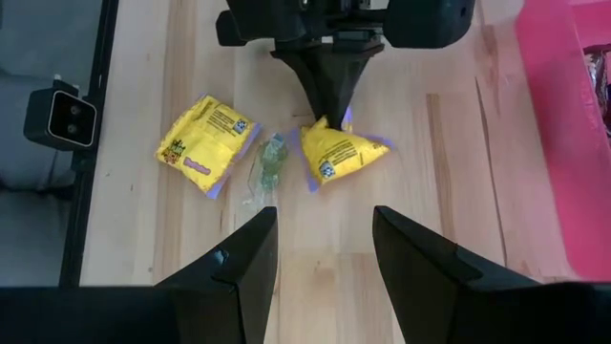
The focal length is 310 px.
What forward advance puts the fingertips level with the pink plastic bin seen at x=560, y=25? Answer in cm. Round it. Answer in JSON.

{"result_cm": 14}

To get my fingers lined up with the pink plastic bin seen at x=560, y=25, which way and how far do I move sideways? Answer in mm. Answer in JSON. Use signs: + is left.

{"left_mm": -169}

